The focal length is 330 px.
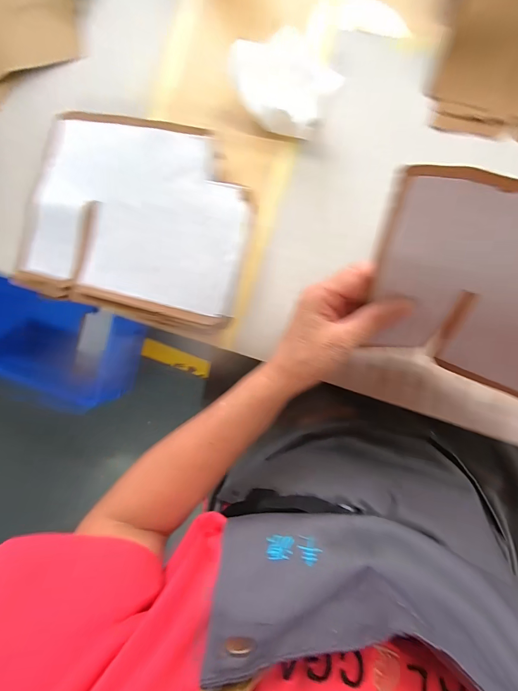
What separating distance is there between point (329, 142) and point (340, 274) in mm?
177

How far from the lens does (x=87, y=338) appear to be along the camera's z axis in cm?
122.2

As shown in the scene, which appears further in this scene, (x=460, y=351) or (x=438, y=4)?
(x=438, y=4)

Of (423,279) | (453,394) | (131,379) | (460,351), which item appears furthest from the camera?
(131,379)

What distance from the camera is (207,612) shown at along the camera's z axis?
0.625 feet

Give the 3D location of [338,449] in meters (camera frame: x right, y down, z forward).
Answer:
(0.095, 0.123, 0.381)

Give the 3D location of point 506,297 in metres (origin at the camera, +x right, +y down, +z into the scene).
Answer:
(0.181, -0.035, 0.232)

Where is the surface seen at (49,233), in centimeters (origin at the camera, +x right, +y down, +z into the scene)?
(-24.0, -12.8, 40.2)

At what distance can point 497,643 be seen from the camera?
176mm

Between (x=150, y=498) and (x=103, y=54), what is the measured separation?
54.1 centimetres

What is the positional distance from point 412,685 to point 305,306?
242mm

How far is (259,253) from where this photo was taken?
0.369 meters

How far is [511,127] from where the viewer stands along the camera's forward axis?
31.5cm

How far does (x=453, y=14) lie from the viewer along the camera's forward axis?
0.327 m

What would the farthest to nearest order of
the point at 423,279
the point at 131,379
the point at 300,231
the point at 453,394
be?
1. the point at 131,379
2. the point at 300,231
3. the point at 453,394
4. the point at 423,279

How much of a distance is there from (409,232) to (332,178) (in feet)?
0.565

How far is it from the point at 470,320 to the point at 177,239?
0.294 m

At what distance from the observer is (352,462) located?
1.173ft

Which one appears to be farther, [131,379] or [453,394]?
[131,379]

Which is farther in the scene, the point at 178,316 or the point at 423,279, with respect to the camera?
the point at 178,316

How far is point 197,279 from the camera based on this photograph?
359 millimetres

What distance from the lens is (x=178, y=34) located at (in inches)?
15.81

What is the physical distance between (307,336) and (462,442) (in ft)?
0.926
